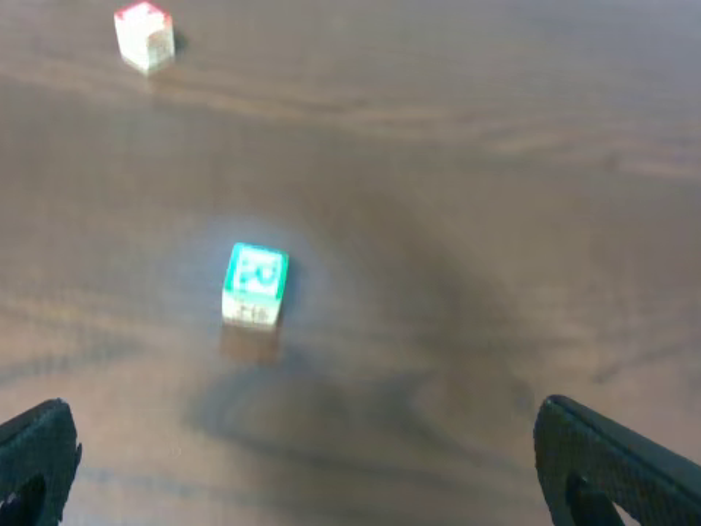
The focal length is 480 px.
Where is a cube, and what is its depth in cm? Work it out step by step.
Location: (257, 272)
Opposite edges: (247, 324), (261, 247)
Apparent size = sqrt((261 - 247)^2 + (324 - 247)^2) = 78 px
Real size ≈ 4.4 cm
Depth = focal length * real size / apparent size = 480 * 4.4 / 78 = 27.1 cm
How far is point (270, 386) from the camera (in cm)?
24.7
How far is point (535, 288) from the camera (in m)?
0.30
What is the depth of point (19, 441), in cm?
8.0
